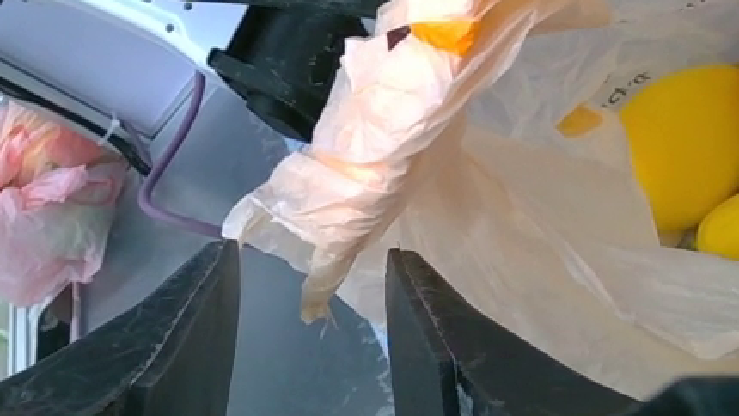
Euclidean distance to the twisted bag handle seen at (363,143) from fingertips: 3 centimeters
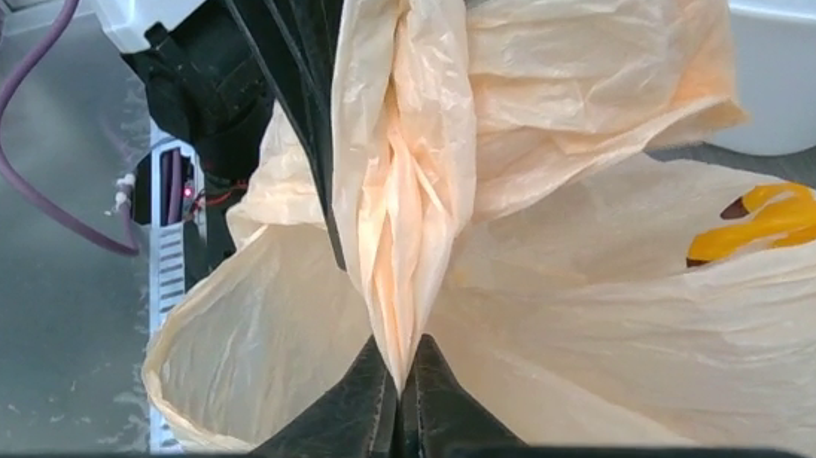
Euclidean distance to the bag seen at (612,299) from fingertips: 5 centimeters
